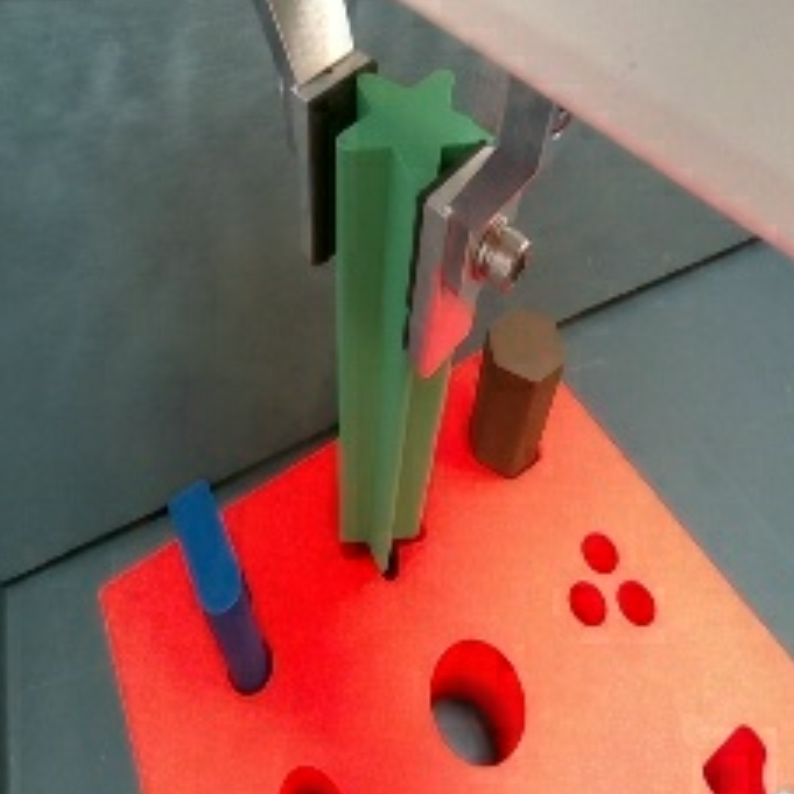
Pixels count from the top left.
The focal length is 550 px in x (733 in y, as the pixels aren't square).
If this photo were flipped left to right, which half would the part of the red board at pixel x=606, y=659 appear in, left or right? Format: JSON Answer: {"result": "left"}
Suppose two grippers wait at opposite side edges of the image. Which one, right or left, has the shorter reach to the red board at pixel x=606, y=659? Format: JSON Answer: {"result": "right"}
